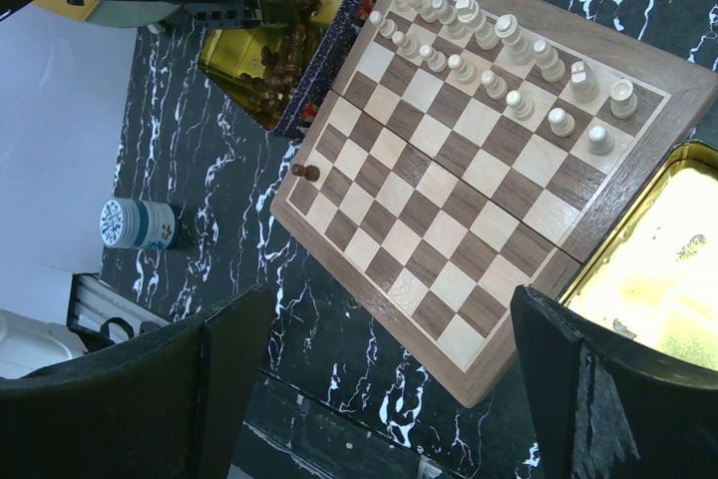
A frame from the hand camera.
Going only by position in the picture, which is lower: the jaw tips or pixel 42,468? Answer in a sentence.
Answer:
In the picture, pixel 42,468 appears lower than the jaw tips.
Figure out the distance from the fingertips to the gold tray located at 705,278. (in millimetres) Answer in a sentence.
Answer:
From the end effector fingertips to the gold tray located at 705,278 it is 237 mm.
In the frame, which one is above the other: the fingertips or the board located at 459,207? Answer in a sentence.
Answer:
In the frame, the board located at 459,207 is above the fingertips.
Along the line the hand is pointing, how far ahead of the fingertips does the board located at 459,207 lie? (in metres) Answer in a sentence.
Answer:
In the gripper's forward direction, the gap from the tips to the board located at 459,207 measures 0.162 m.
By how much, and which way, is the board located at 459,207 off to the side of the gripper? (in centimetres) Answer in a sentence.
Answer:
In the left-right direction, the board located at 459,207 is displaced from the claw by 4.8 cm to the right.
